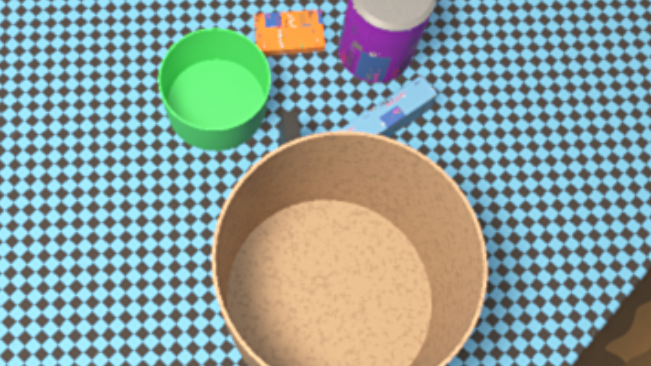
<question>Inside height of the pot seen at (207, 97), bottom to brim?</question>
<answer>5.5 centimetres</answer>
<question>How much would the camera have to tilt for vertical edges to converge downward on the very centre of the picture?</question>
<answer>20 deg</answer>
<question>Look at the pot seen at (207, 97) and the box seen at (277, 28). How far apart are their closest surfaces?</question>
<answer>1.7 centimetres</answer>
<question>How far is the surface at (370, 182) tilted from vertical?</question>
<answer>3 deg</answer>
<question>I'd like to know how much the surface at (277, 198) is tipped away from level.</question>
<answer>87 deg</answer>
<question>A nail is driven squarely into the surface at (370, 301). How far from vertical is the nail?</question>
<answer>0 deg</answer>
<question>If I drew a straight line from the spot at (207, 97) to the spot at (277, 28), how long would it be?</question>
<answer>9.8 centimetres</answer>
